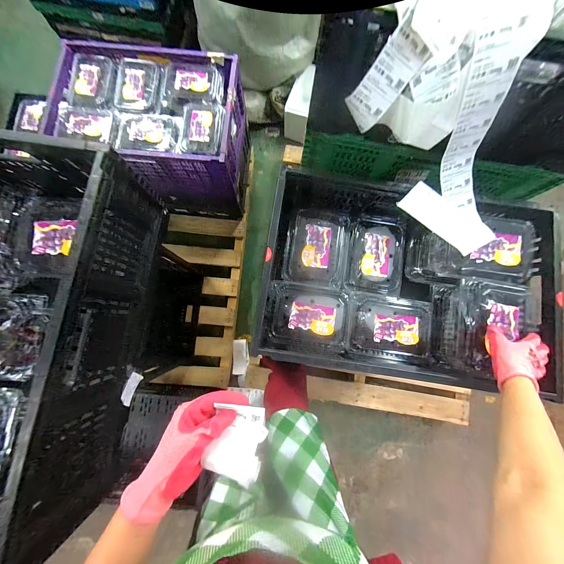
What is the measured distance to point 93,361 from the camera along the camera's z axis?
40.2cm

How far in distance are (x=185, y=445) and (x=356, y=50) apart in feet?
2.19

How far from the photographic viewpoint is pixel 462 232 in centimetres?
50.9

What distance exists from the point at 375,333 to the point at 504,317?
25.0 centimetres

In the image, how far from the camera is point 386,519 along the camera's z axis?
1.07 metres

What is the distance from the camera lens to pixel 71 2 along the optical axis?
99.3 cm

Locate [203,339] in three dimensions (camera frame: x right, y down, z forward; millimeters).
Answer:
(-355, 260, 1105)

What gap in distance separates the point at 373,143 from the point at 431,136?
6.92 inches

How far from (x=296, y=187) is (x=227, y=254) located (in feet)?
2.12

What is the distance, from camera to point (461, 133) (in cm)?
41.6

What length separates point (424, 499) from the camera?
3.476 feet

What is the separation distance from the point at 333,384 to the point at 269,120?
4.539ft

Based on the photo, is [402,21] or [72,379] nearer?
[402,21]

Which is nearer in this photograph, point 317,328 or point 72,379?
point 72,379

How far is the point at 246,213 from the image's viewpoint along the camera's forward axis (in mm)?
1196

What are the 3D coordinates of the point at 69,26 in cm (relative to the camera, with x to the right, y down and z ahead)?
(-91.1, -109.5, 104.8)

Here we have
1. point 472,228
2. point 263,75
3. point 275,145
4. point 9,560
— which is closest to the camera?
point 9,560

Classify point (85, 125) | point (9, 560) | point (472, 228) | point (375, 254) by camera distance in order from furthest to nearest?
1. point (85, 125)
2. point (375, 254)
3. point (472, 228)
4. point (9, 560)

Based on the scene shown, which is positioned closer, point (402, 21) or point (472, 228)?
point (402, 21)

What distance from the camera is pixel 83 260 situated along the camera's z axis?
337 mm

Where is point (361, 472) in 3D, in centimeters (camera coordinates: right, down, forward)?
(36.7, 88.5, 113.5)

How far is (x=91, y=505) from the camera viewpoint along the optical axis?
41.4 cm

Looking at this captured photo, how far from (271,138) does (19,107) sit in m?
1.02
